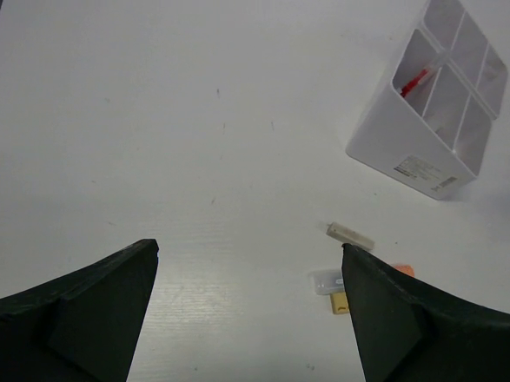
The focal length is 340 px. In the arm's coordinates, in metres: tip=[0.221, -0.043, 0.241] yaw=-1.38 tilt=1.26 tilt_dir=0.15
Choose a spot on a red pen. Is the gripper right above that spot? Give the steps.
Red pen: at (413, 82)
Going straight down, the gripper lands at: (227, 306)
Gap right in the image ≈ 0.198 m
Gap up in the image ≈ 0.246 m
Image right, in the arm's axes = (cos(yaw), sin(yaw)) = (cos(-1.38), sin(-1.38)) = (0.190, -0.982)
Image up, in the arm's axes = (-sin(yaw), cos(yaw)) = (0.982, 0.190)
Move = gap right * image right + gap up * image up = 0.198 * (0.190, -0.982) + 0.246 * (0.982, 0.190) = (0.279, -0.148) m
Goal = tip + move = (0.221, -0.043) + (0.279, -0.148) = (0.500, -0.191) m
Length of the move = sqrt(0.279^2 + (-0.148)^2) = 0.316 m
Lined up (within 0.02 m)? 0.316 >= 0.02, so no
